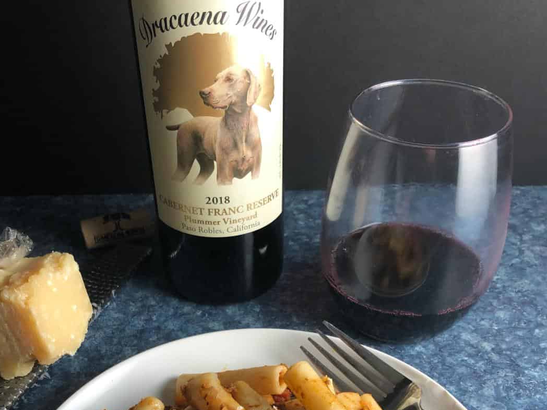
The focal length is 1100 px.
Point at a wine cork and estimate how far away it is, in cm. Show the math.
Location: (117, 228)
Edges: (83, 234), (153, 220)
Size in pixels = √((153 − 83)² + (234 − 220)²) = 71 px
Actual size ≈ 4.2 cm
Distance from the camera = focal length × actual size ÷ size in pixels = 1100 × 4.2 ÷ 71 = 65.1 cm
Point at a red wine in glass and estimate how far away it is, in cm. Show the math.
Location: (402, 280)
Edges: (325, 275), (482, 285)
Size in pixels = √((482 − 325)² + (285 − 275)²) = 157 px
Actual size ≈ 7.8 cm
Distance from the camera = focal length × actual size ÷ size in pixels = 1100 × 7.8 ÷ 157 = 54.6 cm
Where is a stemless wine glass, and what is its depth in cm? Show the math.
Location: (417, 205)
Edges: (385, 340), (446, 83)
Size in pixels = √((446 − 385)² + (340 − 83)²) = 264 px
Actual size ≈ 13.0 cm
Distance from the camera = focal length × actual size ÷ size in pixels = 1100 × 13.0 ÷ 264 = 54.2 cm
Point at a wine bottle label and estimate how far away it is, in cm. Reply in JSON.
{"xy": [213, 103], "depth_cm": 50.5}
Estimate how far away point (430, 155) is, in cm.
49.4
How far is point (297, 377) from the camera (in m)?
0.494
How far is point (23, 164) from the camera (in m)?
0.688
